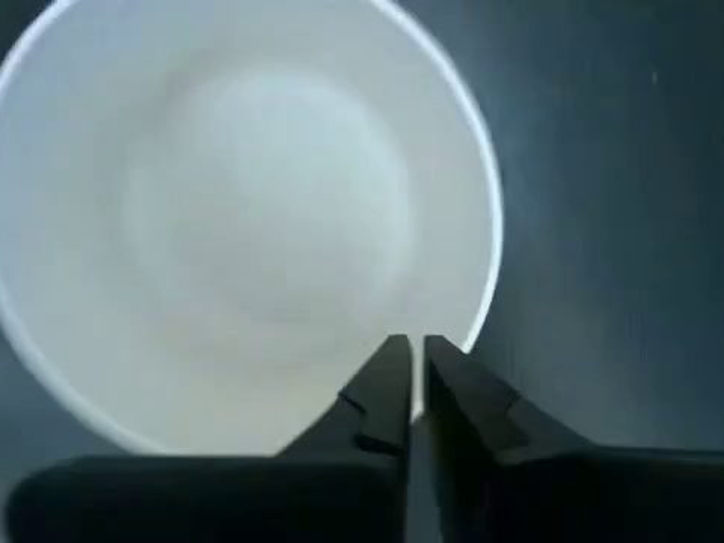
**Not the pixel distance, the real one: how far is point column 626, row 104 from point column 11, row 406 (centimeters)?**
around 35.1 centimetres

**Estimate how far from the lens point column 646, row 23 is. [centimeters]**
around 21.2 centimetres

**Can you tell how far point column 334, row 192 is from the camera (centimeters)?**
around 21.3 centimetres

